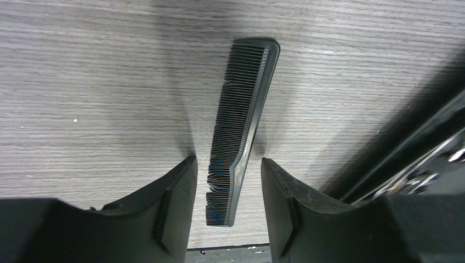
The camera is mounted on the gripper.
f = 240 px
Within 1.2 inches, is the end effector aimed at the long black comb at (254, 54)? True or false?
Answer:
False.
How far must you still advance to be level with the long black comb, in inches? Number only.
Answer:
0.4
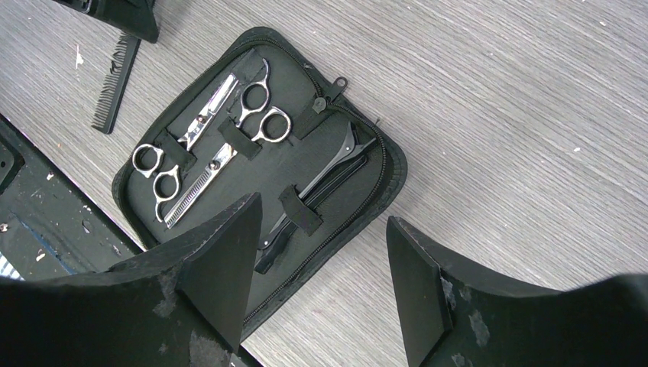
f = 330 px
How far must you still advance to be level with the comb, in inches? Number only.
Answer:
7.7
